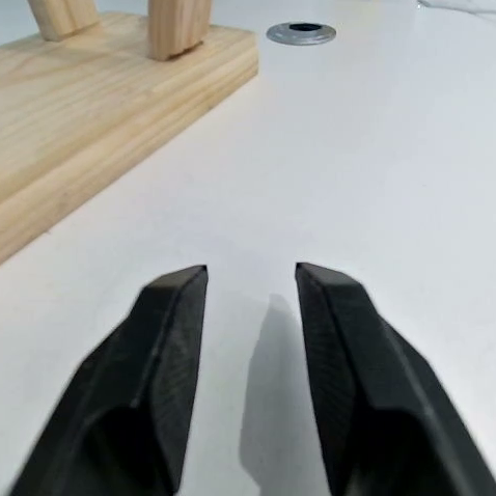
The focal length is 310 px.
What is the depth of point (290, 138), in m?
0.170
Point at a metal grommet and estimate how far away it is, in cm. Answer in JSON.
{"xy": [303, 33], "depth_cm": 27.1}
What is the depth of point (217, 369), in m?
0.091
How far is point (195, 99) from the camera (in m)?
0.184
